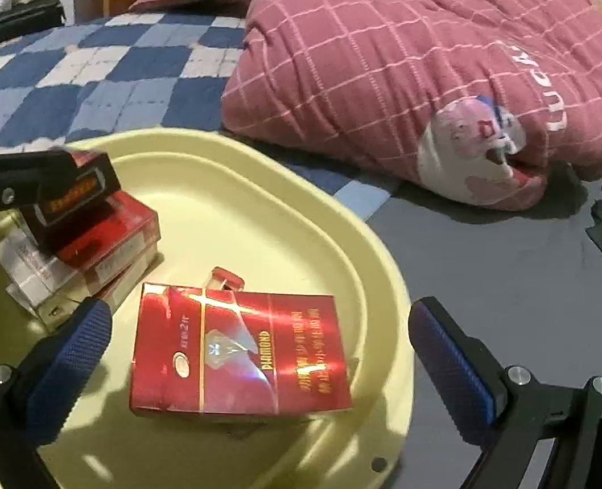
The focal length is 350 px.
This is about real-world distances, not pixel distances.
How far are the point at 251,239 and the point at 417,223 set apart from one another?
156mm

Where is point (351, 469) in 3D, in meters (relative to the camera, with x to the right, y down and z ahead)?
(0.025, 0.100, 0.131)

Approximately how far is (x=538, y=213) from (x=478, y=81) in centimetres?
23.6

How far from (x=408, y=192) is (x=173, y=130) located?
0.742ft

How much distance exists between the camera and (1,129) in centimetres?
25.0

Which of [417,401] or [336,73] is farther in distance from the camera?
[336,73]

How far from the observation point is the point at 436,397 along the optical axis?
202 mm

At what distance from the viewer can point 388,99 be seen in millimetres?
251

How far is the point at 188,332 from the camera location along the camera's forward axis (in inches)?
5.21

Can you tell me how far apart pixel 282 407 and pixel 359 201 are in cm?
21.2

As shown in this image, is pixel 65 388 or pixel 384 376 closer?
pixel 65 388

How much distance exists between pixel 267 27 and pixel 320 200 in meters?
0.165

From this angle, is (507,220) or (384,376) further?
(507,220)

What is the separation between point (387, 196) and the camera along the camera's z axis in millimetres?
319

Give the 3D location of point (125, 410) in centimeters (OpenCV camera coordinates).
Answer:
(-8.7, 8.9, 15.1)

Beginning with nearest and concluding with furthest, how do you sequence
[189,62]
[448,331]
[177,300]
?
1. [448,331]
2. [177,300]
3. [189,62]

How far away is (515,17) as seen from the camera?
31.6 centimetres

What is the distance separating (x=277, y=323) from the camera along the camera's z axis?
0.483ft

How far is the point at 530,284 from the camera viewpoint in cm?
28.8

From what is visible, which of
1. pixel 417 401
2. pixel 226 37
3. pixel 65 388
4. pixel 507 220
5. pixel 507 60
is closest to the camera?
pixel 65 388

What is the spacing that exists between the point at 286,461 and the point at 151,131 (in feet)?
0.793

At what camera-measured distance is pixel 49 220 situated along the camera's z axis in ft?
0.439

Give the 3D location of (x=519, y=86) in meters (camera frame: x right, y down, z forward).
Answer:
(0.189, -0.123, 0.231)
